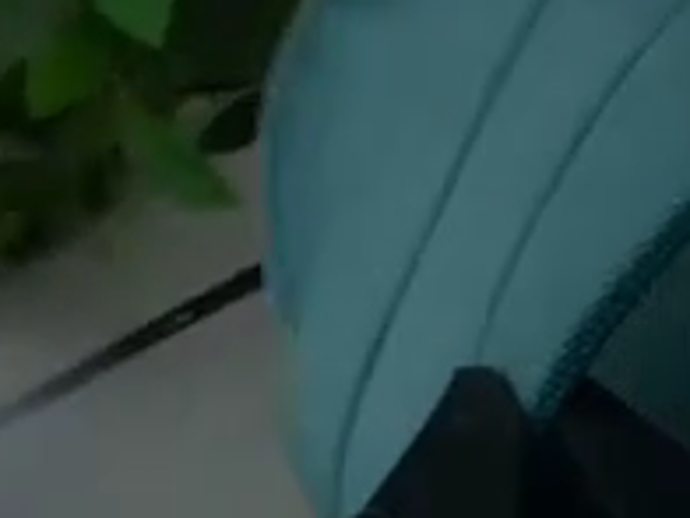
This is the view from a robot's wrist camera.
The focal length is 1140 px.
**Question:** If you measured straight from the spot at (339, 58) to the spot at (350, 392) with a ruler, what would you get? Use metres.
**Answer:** 0.05 metres

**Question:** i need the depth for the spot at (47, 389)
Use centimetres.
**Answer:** 304 centimetres

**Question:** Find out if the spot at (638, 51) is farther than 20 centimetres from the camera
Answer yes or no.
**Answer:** no

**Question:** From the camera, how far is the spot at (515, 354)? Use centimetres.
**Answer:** 10 centimetres

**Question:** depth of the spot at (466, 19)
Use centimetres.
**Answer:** 13 centimetres

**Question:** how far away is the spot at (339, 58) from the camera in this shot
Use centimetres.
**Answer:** 16 centimetres

